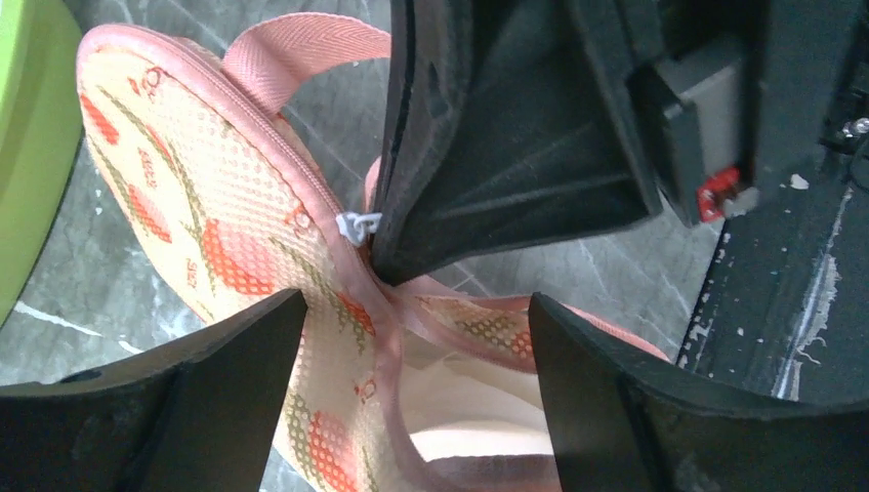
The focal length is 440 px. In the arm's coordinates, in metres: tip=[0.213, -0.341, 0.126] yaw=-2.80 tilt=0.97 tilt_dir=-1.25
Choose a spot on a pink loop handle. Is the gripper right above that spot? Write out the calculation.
Pink loop handle: at (297, 45)
Where the gripper would land: (415, 300)
Gap right in the picture ≈ -0.035 m
Gap up in the picture ≈ 0.076 m
Picture right, in the arm's axes = (cos(yaw), sin(yaw)) = (cos(-2.80), sin(-2.80)) = (-0.942, -0.335)
Picture up, in the arm's axes = (-sin(yaw), cos(yaw)) = (0.335, -0.942)
Move = gap right · picture right + gap up · picture up = -0.035 · (-0.942, -0.335) + 0.076 · (0.335, -0.942) = (0.058, -0.060) m
Target = tip + move = (0.213, -0.341) + (0.058, -0.060) = (0.271, -0.401) m
Distance to move = √(0.058² + (-0.060)²) = 0.083 m
Lined up (within 0.02 m)? 0.083 ≥ 0.02, so no
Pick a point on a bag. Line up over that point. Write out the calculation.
Bag: at (245, 230)
Where the gripper would land: (415, 300)
Gap right in the picture ≈ -0.051 m
Gap up in the picture ≈ 0.021 m
Picture right, in the arm's axes = (cos(yaw), sin(yaw)) = (cos(-2.80), sin(-2.80)) = (-0.942, -0.335)
Picture up, in the arm's axes = (-sin(yaw), cos(yaw)) = (0.335, -0.942)
Move = gap right · picture right + gap up · picture up = -0.051 · (-0.942, -0.335) + 0.021 · (0.335, -0.942) = (0.055, -0.003) m
Target = tip + move = (0.213, -0.341) + (0.055, -0.003) = (0.268, -0.344) m
Distance to move = √(0.055² + (-0.003)²) = 0.055 m
Lined up before moving (within 0.02 m)? 0.055 ≥ 0.02, so no
